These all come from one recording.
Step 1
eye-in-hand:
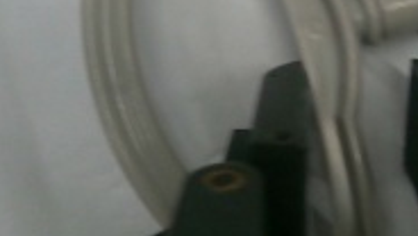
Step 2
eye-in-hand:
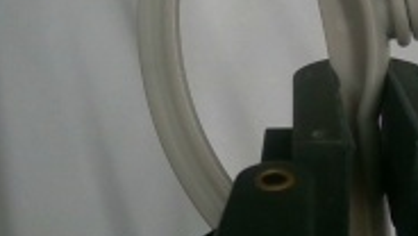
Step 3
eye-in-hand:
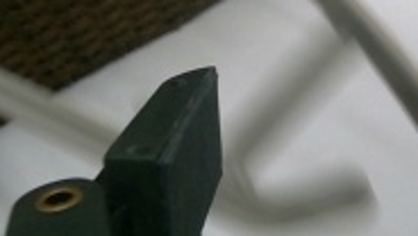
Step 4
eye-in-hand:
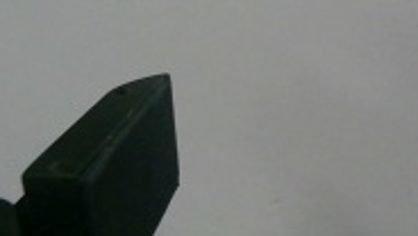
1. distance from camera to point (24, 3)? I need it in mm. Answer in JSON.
{"value_mm": 278}
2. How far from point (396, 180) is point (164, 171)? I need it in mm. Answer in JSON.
{"value_mm": 109}
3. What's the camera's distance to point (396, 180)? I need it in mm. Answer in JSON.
{"value_mm": 175}
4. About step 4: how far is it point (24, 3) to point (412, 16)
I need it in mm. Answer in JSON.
{"value_mm": 198}
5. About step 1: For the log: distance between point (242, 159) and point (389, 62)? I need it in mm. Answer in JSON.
{"value_mm": 50}
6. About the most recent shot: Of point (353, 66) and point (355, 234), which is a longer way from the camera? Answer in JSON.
{"value": "point (353, 66)"}
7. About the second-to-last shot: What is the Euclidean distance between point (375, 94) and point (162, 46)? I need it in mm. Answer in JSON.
{"value_mm": 189}
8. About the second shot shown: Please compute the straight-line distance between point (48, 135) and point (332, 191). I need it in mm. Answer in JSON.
{"value_mm": 192}
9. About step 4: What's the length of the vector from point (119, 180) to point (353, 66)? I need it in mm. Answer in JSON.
{"value_mm": 146}
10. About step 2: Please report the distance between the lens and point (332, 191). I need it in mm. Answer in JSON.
{"value_mm": 71}
